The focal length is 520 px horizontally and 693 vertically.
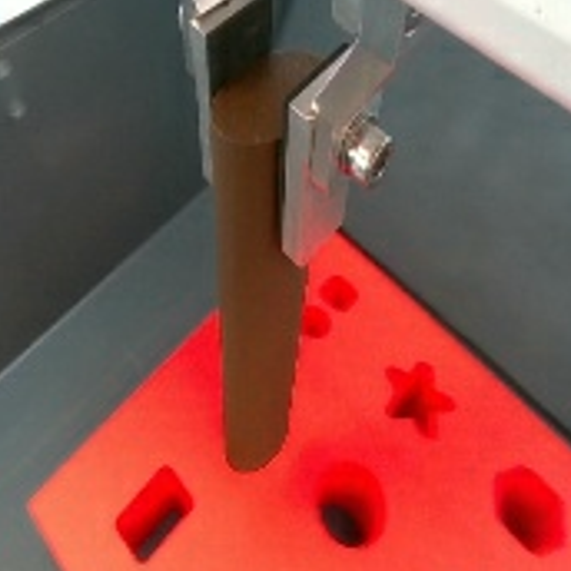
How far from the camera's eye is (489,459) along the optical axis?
0.952 ft

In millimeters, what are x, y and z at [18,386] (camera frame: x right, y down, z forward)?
(-181, 52, 337)

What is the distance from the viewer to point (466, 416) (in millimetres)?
302

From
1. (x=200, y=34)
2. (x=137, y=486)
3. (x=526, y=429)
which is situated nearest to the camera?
(x=200, y=34)

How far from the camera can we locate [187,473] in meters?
0.270

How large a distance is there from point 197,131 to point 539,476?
0.297 meters

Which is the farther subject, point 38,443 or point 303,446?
point 38,443

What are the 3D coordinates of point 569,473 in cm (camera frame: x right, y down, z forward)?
(15.4, 7.7, 29.1)

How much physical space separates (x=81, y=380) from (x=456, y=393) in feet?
0.792

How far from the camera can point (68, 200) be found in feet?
1.127

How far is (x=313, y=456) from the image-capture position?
0.926ft

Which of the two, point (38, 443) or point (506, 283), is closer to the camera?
point (38, 443)

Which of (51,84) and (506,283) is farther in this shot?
(506,283)

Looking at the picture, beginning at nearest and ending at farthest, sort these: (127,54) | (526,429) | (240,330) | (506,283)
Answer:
(240,330) → (526,429) → (127,54) → (506,283)

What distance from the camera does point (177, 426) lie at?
0.927 ft

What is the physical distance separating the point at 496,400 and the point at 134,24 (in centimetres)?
29.1

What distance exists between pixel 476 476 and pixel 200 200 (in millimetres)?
263

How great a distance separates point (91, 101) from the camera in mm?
336

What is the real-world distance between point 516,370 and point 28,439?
0.328 metres

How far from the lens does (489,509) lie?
277mm

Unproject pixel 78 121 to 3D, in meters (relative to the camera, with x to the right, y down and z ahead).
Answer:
(-0.137, -0.082, 0.333)

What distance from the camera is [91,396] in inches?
13.34

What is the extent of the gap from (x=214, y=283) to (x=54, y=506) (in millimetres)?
175
